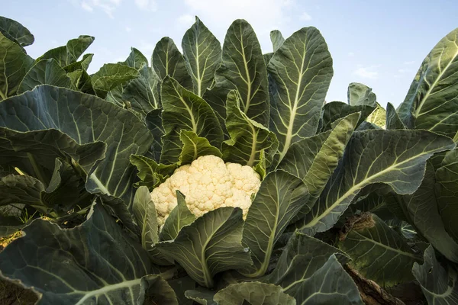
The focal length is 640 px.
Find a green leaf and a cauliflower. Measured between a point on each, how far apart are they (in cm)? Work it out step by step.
Green leaf: pixel (374, 168), depth: about 102.1 cm
Cauliflower: pixel (207, 187), depth: about 101.3 cm
Difference in the image plane: about 26.8 cm
Depth difference = 102.1 - 101.3 = 0.8 cm
Distance = sqrt(difference in the image plane^2 + depth difference^2) = sqrt(26.8^2 + 0.8^2) = 26.8 cm
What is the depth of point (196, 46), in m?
1.176
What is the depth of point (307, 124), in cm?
111.0
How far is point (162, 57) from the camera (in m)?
1.173
